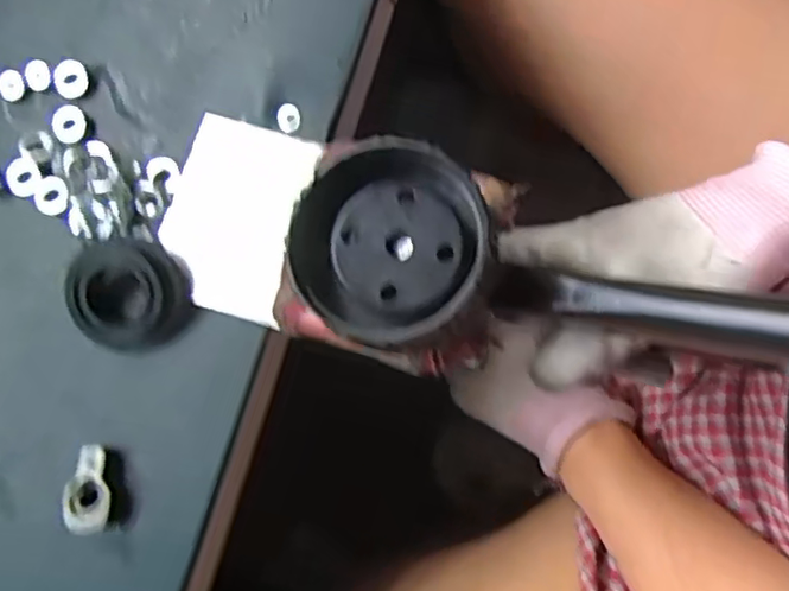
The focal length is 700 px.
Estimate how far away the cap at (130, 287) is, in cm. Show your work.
Edge pixels: (63, 292), (192, 292)
Actual span ≈ 5.0 cm
Span in pixels = 192 − 63 = 129 px
Distance = focal length × actual span ÷ span in pixels = 700 × 5.0 ÷ 129 = 27.1 cm
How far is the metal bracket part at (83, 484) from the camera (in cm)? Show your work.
Edge pixels: (87, 444), (86, 536)
Actual span ≈ 3.5 cm
Span in pixels = √((87 − 86)² + (536 − 444)²) = 92 px
Distance = focal length × actual span ÷ span in pixels = 700 × 3.5 ÷ 92 = 26.6 cm
